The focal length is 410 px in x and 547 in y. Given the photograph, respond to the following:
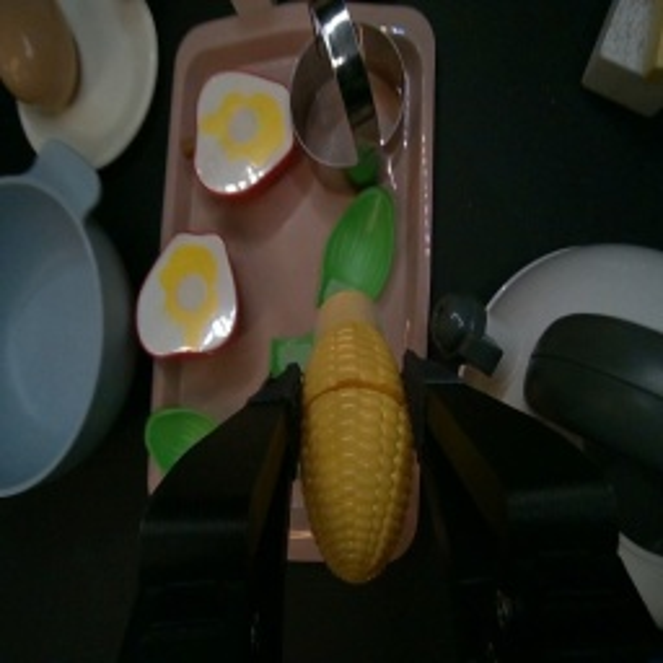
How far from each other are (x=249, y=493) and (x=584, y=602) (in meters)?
0.059

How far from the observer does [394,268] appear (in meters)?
0.228

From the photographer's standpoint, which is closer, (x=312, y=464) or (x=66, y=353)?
(x=312, y=464)

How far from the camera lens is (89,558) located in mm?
249

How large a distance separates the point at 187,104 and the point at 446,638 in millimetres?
270

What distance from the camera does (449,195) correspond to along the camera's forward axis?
22.4 centimetres

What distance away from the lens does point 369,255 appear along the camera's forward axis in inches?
8.70

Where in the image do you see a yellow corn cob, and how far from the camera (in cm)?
[350,449], 11.2 cm

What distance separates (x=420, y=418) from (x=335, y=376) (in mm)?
27

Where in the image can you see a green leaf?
(358, 247)

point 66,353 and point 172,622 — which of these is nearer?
point 172,622

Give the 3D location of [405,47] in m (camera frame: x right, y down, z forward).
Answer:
(0.041, -0.123, 0.226)

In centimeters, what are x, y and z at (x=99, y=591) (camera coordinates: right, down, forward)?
(-14.2, 11.5, 24.7)

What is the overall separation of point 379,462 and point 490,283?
13.6 centimetres

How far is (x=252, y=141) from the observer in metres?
0.225

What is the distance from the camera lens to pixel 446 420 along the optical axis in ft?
0.329

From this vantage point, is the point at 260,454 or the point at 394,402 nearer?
the point at 260,454

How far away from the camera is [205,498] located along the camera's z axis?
0.246 feet

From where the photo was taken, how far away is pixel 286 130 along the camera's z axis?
0.222 m

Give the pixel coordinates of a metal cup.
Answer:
[345,81]

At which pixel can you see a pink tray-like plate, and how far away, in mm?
(278, 262), 239 mm
